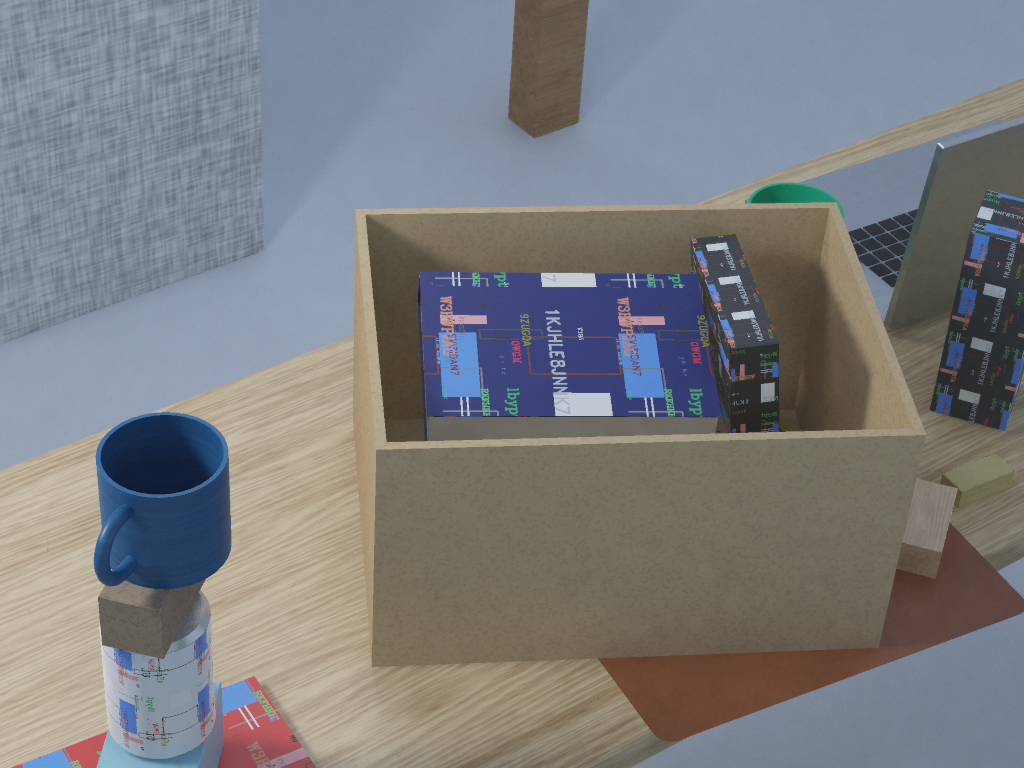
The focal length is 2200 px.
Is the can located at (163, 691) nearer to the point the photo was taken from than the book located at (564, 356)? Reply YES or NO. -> YES.
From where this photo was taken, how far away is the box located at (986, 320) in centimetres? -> 190 centimeters.
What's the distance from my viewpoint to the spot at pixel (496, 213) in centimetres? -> 179 centimeters.
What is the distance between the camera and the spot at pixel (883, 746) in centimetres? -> 261 centimeters.
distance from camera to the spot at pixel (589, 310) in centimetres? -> 172 centimeters.
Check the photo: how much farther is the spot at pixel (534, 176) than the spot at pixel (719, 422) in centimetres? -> 159 centimeters.
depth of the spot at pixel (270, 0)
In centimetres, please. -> 392 centimeters.
